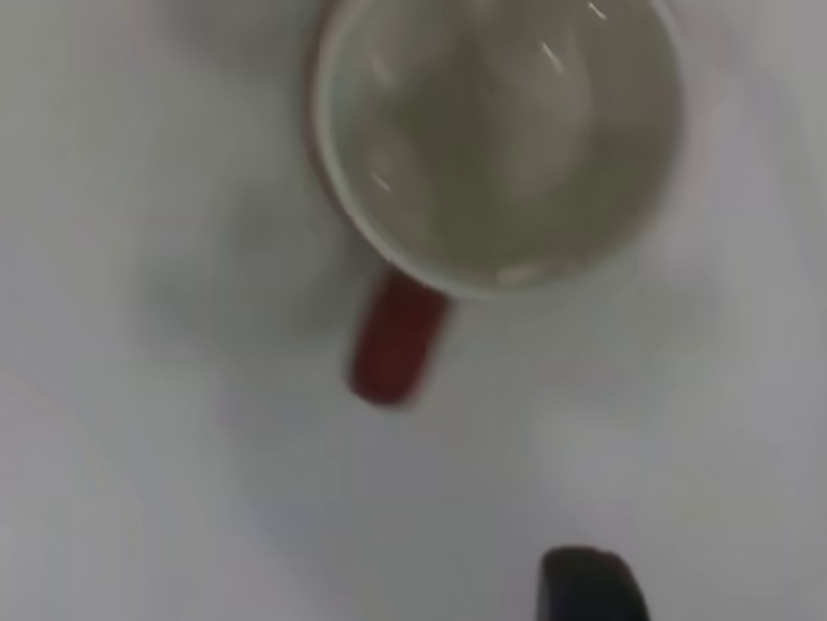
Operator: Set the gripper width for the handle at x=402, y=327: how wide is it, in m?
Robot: Approx. 0.019 m
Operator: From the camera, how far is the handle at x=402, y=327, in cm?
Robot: Approx. 36.9 cm
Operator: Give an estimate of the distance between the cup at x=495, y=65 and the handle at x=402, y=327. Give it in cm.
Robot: Approx. 7.4 cm
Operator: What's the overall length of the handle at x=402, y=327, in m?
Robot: Approx. 0.035 m
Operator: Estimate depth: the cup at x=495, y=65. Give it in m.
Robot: Approx. 0.363 m
